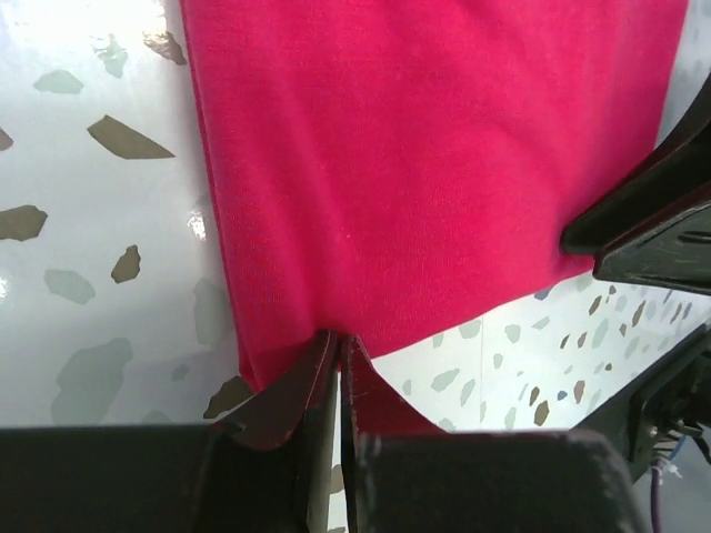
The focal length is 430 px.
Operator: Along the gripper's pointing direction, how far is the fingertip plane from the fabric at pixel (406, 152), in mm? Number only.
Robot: 44
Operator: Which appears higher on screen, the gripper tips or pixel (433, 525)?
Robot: the gripper tips
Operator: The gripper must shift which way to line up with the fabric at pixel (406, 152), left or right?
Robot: right
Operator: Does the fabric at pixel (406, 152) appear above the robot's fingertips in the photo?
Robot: yes
